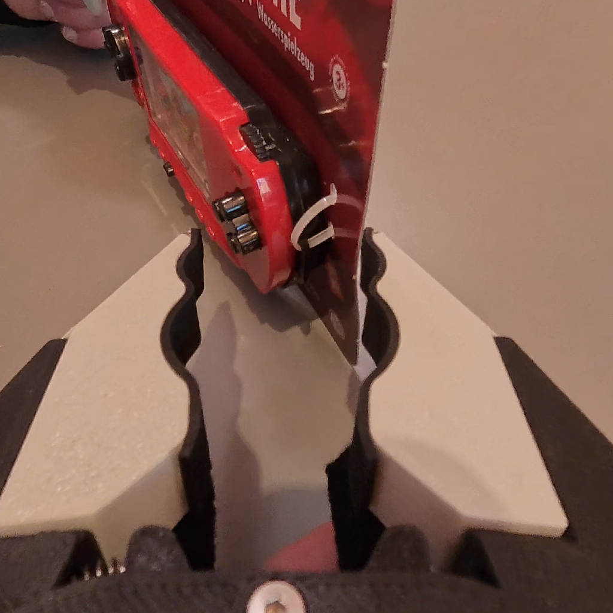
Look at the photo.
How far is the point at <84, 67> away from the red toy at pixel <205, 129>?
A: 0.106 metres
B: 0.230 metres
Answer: B
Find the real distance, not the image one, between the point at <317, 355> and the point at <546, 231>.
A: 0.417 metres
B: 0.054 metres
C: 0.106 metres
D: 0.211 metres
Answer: C
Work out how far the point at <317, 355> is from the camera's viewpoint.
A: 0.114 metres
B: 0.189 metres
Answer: B
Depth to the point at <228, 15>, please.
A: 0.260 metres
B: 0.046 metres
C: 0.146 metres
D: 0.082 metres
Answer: C
